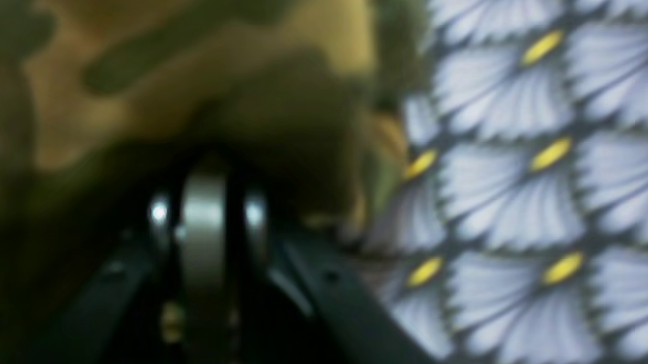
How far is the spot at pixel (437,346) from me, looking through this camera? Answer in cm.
12.0 centimetres
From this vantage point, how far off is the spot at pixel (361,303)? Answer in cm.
7.7 centimetres
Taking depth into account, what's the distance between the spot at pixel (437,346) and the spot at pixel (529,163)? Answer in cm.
4.9 centimetres
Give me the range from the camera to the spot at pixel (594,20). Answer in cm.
13.9 centimetres
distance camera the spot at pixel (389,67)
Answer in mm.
144 millimetres
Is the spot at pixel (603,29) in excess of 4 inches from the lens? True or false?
true
